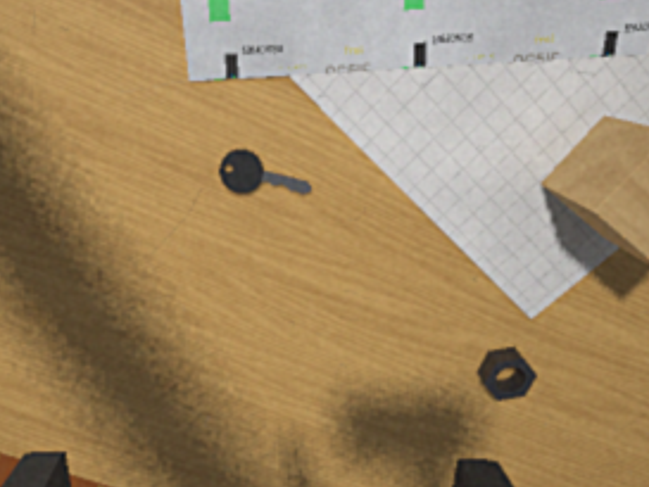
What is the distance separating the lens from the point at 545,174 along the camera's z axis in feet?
0.994

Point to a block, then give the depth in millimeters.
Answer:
[643,191], 254 millimeters

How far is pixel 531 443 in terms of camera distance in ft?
1.180

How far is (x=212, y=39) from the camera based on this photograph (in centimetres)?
26.6

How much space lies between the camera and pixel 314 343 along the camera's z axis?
0.323 meters

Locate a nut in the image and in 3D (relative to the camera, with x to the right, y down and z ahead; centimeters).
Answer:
[509,383], at (10.5, 8.2, 33.7)

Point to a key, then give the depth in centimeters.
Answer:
[253,174], 28.6 centimeters

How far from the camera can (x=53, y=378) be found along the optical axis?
1.033 ft
